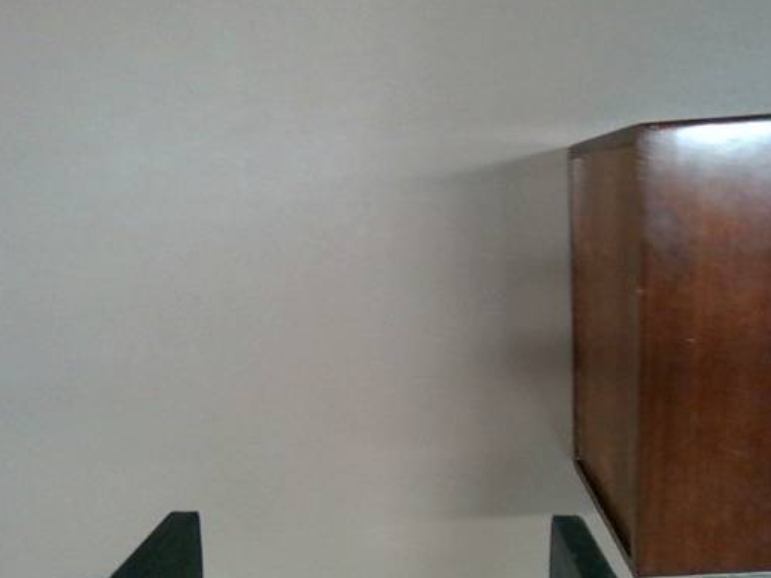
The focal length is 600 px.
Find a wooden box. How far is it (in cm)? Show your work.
Position in the image: (736, 238)
Edge pixels: (733, 118), (741, 570)
Apparent size = √((741 - 733)² + (570 - 118)²) = 452 px
Actual size ≈ 33.7 cm
Distance from the camera = focal length · actual size / apparent size = 600 · 33.7 / 452 = 44.7 cm
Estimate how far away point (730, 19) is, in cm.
57.0
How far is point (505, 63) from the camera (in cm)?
58.5
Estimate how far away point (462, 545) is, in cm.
69.5
